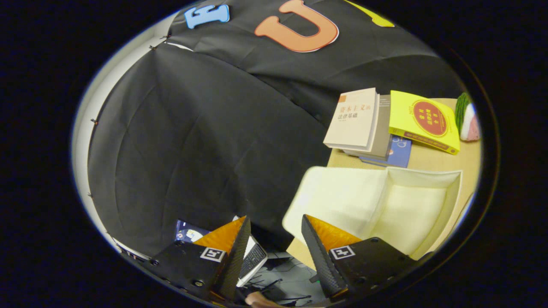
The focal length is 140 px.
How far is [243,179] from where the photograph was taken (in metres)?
0.765

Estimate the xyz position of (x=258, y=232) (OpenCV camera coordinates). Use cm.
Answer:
(-14.6, 63.8, 87.8)

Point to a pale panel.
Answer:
[83, 141]

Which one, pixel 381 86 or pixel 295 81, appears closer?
pixel 381 86

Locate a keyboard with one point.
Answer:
(254, 259)

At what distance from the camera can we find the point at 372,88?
1.160ft

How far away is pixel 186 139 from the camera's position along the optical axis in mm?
614

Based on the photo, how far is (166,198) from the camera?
0.605 metres

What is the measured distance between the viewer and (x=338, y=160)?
504mm

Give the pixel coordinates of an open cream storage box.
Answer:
[385,205]

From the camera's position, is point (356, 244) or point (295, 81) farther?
point (295, 81)

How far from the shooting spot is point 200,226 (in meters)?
0.715

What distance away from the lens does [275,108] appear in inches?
28.33

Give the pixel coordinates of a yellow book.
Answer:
[423,120]

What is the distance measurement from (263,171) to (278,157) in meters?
0.132

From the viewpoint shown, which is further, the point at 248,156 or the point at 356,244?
the point at 248,156

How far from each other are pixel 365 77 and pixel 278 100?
1.600 ft

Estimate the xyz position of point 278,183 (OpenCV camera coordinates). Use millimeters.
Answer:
(0, 186, 839)

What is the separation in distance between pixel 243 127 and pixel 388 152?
0.658 m

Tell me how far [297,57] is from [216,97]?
466mm

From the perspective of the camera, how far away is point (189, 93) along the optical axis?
55.6 centimetres
